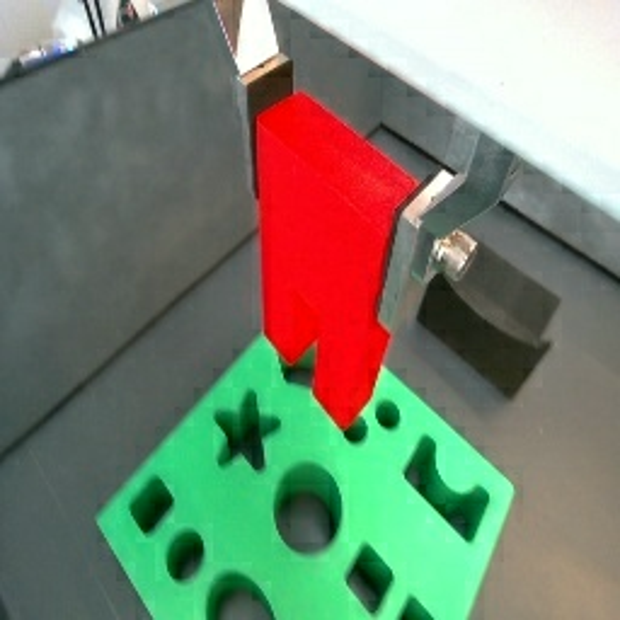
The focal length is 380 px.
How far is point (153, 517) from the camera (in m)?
0.312
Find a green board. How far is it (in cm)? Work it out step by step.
Position in the image: (415, 517)
Endpoints: (131, 478), (504, 478)
Apparent span = 504 - 131 = 373 px
Actual span ≈ 29.6 cm
Distance = focal length * actual span / apparent span = 380 * 29.6 / 373 = 30.2 cm
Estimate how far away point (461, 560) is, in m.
0.274
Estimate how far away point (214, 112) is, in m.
0.456
